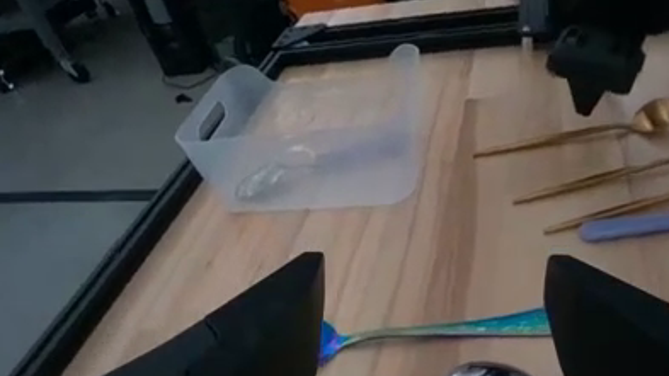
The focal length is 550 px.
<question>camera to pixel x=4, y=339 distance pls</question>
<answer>1814 millimetres</answer>
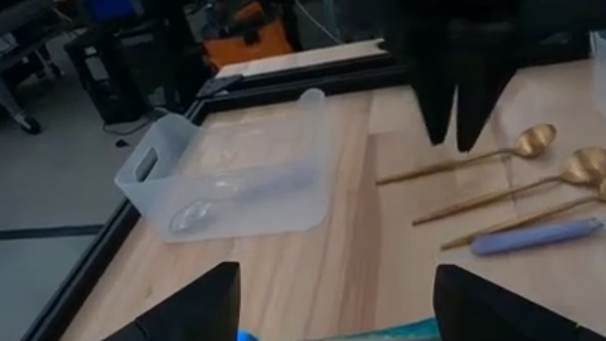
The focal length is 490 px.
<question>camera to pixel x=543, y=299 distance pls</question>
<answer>329 millimetres</answer>
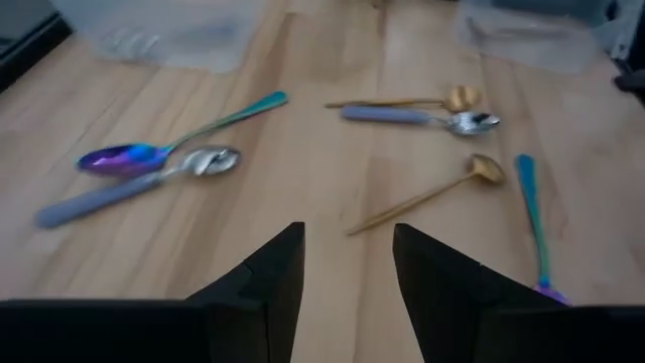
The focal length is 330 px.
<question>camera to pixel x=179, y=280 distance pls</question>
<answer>237 millimetres</answer>
